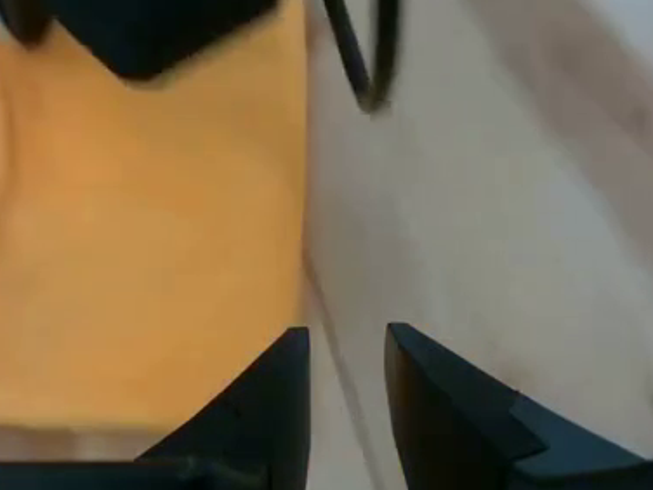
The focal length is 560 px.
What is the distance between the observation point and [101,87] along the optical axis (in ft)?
0.806

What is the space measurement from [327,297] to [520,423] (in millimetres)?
118

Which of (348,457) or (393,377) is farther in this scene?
(348,457)

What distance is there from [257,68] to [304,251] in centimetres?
8.9

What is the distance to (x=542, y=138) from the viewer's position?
194 millimetres

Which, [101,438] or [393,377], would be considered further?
[101,438]

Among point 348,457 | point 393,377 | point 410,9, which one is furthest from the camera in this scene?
point 410,9

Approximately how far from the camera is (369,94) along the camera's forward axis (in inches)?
8.74

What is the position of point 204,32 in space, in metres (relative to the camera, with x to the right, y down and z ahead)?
(-0.030, -0.052, 0.137)

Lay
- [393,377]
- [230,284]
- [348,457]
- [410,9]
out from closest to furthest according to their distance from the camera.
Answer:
[393,377] < [348,457] < [230,284] < [410,9]

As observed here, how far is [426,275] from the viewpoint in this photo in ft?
0.588

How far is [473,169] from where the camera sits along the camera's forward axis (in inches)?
7.66

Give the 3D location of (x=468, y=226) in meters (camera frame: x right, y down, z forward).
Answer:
(0.045, -0.006, 0.184)

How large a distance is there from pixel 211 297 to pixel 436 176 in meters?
0.088

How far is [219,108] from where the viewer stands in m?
0.229

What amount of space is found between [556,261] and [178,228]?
5.08 inches

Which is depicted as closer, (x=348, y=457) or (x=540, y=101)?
(x=348, y=457)

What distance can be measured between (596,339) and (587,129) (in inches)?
2.89

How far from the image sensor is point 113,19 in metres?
0.123

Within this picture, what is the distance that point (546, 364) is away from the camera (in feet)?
0.520

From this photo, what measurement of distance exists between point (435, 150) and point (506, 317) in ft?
0.216

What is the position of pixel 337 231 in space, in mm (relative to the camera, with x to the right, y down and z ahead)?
(4, -4, 195)

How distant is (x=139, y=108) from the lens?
237mm
